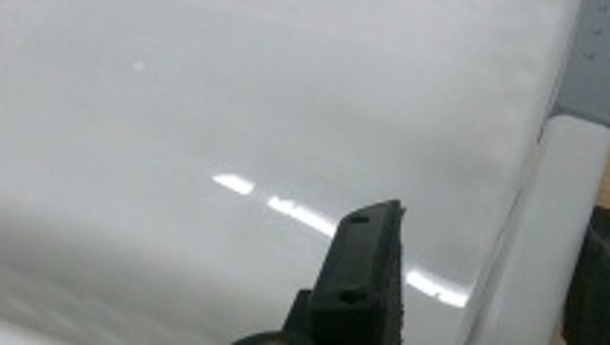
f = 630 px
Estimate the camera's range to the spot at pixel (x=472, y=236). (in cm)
17.9 cm
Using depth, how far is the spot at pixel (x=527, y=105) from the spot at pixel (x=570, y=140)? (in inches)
3.9 in
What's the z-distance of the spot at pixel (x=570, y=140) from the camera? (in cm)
10.6 cm
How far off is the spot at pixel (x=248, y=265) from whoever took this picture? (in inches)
7.5 in
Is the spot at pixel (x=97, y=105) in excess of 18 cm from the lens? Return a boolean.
True
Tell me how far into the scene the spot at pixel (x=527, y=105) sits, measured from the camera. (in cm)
20.0 cm
